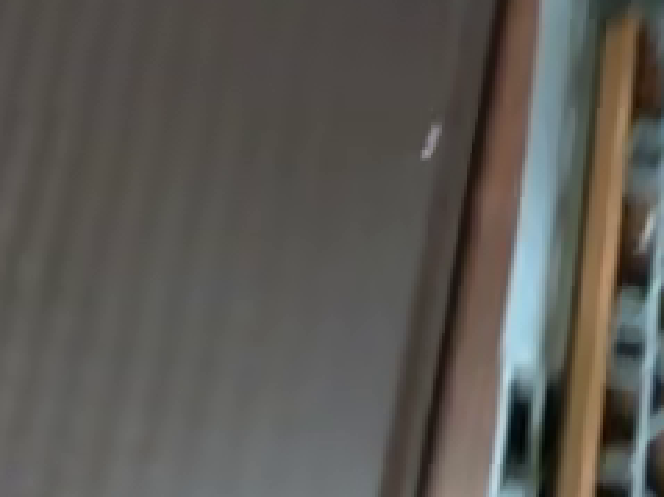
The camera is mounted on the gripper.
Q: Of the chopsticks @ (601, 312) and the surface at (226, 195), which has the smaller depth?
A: The chopsticks @ (601, 312)
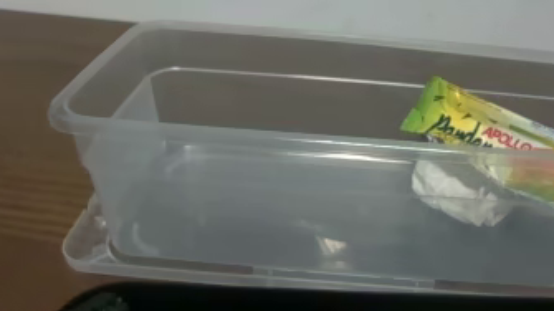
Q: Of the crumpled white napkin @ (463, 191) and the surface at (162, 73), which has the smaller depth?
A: The crumpled white napkin @ (463, 191)
